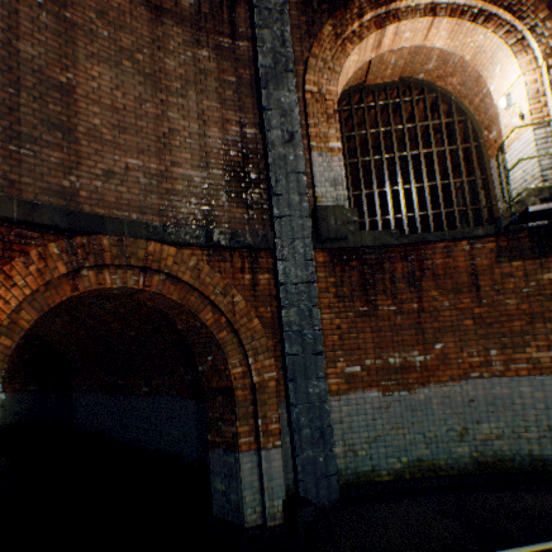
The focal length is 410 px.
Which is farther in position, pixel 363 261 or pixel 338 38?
pixel 338 38

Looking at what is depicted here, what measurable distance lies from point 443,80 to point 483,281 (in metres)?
5.91

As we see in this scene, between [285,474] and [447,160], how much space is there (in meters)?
8.42

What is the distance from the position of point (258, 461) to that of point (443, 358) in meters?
3.60

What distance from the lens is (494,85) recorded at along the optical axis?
28.4 ft

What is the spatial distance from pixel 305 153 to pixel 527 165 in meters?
3.98

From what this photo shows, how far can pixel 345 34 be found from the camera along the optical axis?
26.7ft

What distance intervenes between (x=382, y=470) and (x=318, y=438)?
133 cm

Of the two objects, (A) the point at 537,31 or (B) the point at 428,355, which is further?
(A) the point at 537,31

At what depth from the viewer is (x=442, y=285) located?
24.2 feet

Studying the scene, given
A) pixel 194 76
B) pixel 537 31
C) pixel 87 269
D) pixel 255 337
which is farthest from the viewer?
pixel 537 31

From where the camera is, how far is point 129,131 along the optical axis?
602 centimetres

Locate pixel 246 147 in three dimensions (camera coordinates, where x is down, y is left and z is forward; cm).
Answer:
(-217, 54, 715)

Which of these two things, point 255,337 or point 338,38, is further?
point 338,38

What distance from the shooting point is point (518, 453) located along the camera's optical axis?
6768 millimetres

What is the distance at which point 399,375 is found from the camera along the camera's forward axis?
23.0 feet

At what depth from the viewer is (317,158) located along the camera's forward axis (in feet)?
24.4

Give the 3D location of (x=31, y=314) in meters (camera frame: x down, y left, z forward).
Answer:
(0.46, 2.87, 4.50)

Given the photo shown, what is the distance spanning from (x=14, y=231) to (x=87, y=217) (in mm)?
900

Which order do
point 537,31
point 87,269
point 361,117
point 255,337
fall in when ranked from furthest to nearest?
point 361,117 → point 537,31 → point 255,337 → point 87,269

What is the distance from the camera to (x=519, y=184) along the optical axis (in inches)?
319

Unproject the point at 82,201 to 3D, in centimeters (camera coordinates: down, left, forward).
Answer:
(-97, 258, 528)

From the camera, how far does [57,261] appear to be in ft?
15.5
